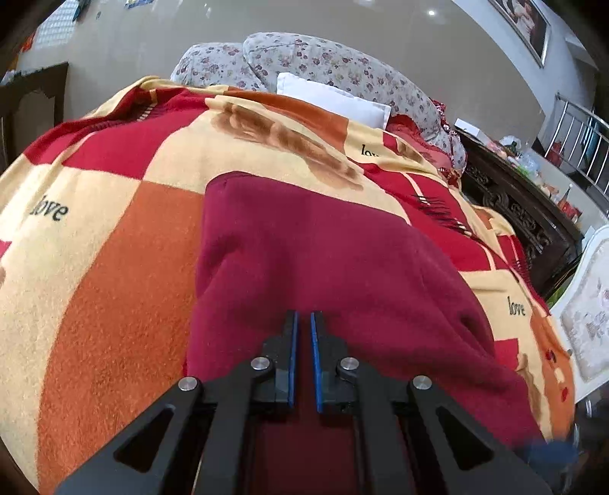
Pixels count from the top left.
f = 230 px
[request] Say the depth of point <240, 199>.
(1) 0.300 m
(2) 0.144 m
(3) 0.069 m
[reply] 2
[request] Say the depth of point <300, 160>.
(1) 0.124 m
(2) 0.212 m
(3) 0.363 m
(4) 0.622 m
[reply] 2
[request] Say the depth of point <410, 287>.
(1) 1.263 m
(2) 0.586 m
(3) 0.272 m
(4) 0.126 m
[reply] 4
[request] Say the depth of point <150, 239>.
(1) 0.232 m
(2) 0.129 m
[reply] 2
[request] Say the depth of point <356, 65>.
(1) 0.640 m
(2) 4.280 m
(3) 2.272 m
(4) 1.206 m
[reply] 1
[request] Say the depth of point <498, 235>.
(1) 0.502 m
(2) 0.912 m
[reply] 1
